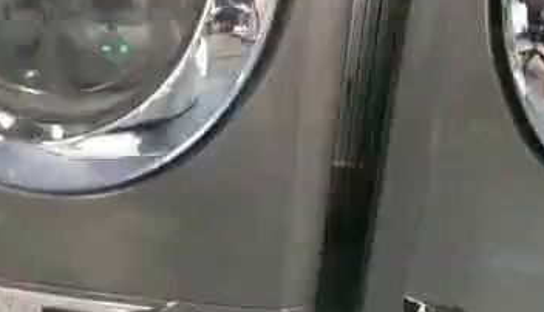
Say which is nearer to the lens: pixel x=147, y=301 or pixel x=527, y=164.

Pixel x=527, y=164.

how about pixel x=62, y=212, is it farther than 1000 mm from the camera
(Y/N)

N.

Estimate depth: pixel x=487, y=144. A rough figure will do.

About 550 mm.

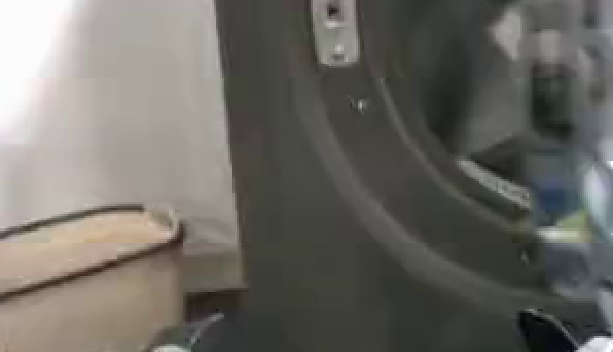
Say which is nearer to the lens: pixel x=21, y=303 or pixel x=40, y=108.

Pixel x=21, y=303.

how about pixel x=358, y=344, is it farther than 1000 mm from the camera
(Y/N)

N.

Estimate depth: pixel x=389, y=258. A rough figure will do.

About 574 mm.

